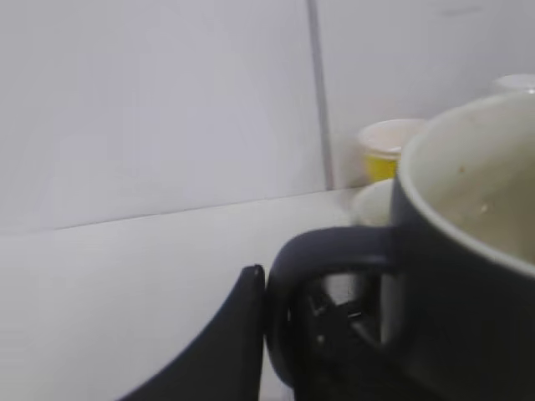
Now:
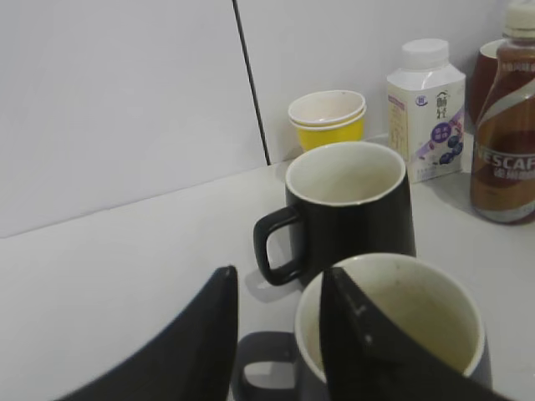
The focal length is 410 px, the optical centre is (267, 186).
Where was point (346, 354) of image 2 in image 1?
on the gripper
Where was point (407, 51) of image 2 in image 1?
[502, 85]
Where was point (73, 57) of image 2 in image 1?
[149, 60]
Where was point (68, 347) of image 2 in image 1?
[100, 353]
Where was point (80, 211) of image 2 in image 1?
[134, 213]
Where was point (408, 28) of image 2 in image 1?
[501, 62]
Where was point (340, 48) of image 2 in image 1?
[423, 75]
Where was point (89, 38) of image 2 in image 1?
[167, 43]
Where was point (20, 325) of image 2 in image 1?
[57, 321]
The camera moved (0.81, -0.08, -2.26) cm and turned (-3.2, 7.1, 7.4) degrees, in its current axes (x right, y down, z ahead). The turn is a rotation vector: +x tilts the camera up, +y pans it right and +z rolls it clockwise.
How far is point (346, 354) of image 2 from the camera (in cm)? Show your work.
Match in image 1: it moves with the camera, so can't triangulate
Estimated depth ~ 8.5 cm
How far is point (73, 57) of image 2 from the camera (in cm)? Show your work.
Match in image 1: (149, 60)
Lens distortion: small
With the camera's turn undone = (149, 60) rotated by (3.2, -7.1, -7.4) degrees = (71, 49)
Disparity in y = 49 - 57 = -8 px, too small to triangulate
Estimated depth ~ 37.6 cm
